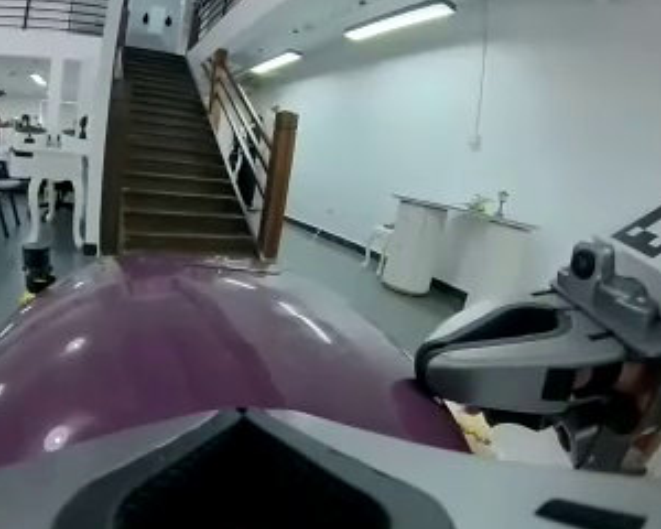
Input: Estimate the camera's range to the staircase at pixel 168,153.
a: 6.41 metres
b: 3.25 metres
Output: b
Input: Estimate the camera's range to pixel 64,153.
a: 1.83 metres
b: 4.00 metres
Output: a
Input: Estimate the camera's range to pixel 104,56.
a: 1.65 metres
b: 3.21 metres
Output: a
Input: Estimate the camera's range to pixel 309,87.
a: 4.40 metres
b: 2.06 metres
Output: a
